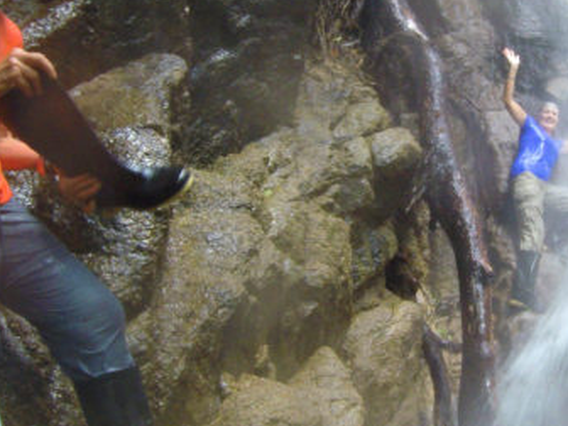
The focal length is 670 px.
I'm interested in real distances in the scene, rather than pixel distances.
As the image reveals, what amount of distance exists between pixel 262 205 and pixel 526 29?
14.3 ft

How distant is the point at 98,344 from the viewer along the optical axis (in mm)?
2729

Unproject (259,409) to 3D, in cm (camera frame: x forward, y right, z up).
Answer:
(367, -9, -101)

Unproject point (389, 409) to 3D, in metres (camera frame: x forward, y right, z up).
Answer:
(4.72, 0.76, -1.37)

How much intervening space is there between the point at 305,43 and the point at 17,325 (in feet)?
9.83

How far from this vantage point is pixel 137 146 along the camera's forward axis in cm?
391

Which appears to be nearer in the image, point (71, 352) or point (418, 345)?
point (71, 352)

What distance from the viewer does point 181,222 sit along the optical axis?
411 cm

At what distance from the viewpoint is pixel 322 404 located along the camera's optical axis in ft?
12.6

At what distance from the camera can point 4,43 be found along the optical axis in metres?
2.95

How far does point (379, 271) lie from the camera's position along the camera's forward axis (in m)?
5.41

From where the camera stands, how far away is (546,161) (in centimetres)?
630

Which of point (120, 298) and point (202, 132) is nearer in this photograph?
point (120, 298)

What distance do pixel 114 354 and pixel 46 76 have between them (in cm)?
102

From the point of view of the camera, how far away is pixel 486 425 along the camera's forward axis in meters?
4.88

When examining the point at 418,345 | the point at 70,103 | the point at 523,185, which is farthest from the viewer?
the point at 523,185

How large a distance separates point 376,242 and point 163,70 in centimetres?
209

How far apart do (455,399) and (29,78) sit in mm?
4066

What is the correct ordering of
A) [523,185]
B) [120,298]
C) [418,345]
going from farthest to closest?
1. [523,185]
2. [418,345]
3. [120,298]

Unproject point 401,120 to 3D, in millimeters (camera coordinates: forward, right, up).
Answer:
(6311, 1126, 877)

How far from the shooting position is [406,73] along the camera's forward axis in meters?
6.46

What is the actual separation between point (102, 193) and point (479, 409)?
131 inches

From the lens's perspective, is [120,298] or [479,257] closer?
[120,298]
